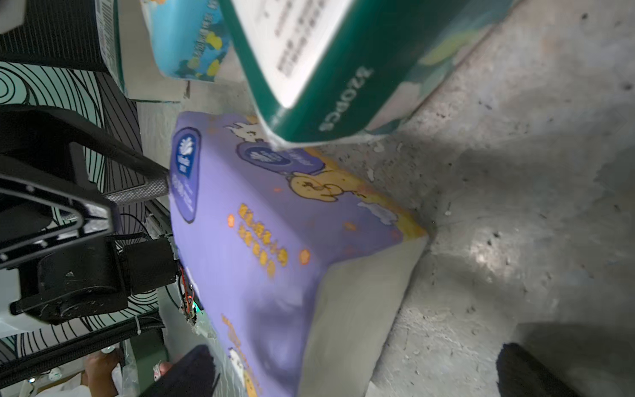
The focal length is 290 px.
Input: The spot at (314, 310) is how far from the camera?
Output: 8.8 centimeters.
Input: Find which of the spot at (413, 237) and the spot at (325, 65) lies farther from the camera.
Output: The spot at (413, 237).
Input: Report the depth difference of the spot at (413, 219) with respect to the spot at (521, 368).
Output: 4.0 centimeters.
Input: What's the range from the camera to the spot at (540, 207)?
Output: 8.1 centimeters.
